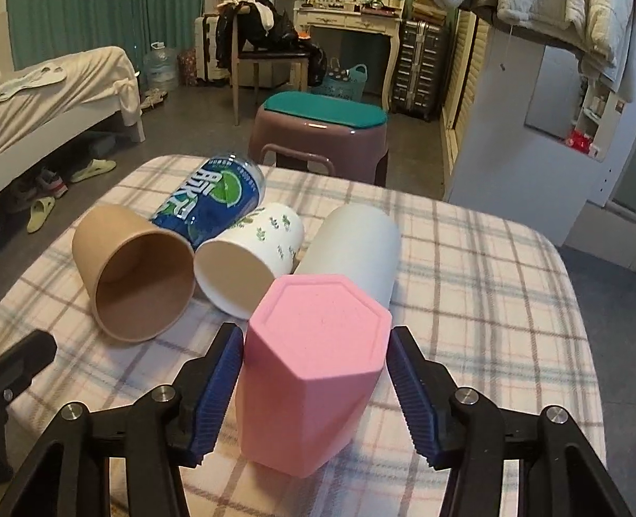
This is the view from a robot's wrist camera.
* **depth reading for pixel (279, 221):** 25 centimeters
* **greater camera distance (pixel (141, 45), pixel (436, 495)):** Pixel (141, 45)
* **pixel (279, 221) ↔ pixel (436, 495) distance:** 23 centimeters
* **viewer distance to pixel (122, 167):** 139 centimeters
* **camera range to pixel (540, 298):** 28 centimeters
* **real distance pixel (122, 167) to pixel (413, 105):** 187 centimeters
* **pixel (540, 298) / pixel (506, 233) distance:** 10 centimeters
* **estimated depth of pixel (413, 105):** 201 centimeters
